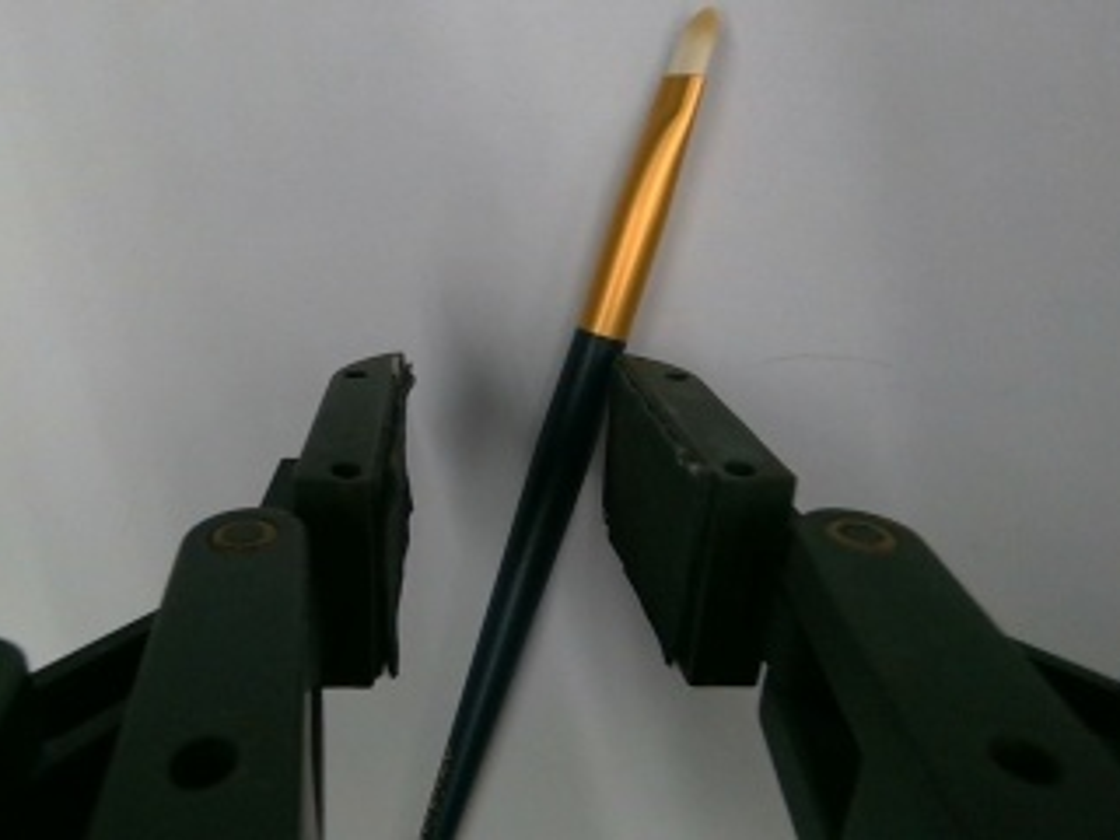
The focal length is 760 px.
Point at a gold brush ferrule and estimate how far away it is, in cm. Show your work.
Location: (621, 278)
Endpoints: (603, 332), (685, 76)
Size in the image = sqrt((685 - 603)^2 + (332 - 76)^2) = 269 px
Real size: about 3.5 cm
Depth = focal length * real size / size in the image = 760 * 3.5 / 269 = 9.9 cm
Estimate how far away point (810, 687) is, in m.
0.066
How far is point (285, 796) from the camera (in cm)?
4.5
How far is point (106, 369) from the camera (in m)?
0.127
